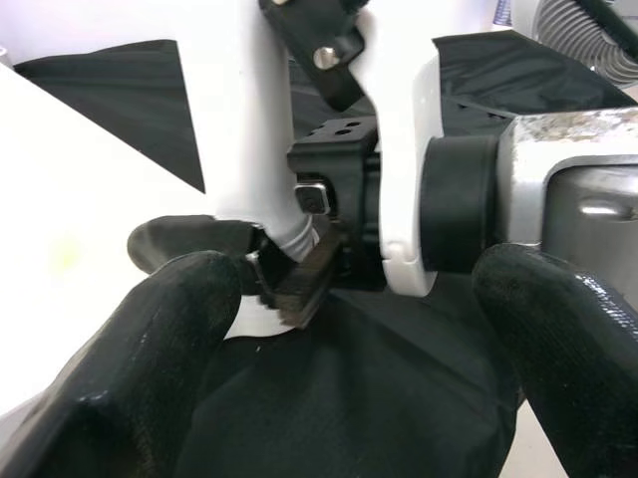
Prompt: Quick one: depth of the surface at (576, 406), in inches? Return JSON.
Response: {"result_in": 2.5}

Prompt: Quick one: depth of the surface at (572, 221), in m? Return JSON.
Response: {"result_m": 0.101}

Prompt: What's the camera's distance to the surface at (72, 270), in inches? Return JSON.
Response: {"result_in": 7.6}

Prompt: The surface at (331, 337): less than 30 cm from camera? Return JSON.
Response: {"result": true}

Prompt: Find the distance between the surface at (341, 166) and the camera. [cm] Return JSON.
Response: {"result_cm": 12.5}

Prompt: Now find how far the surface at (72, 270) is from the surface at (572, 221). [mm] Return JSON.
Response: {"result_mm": 205}

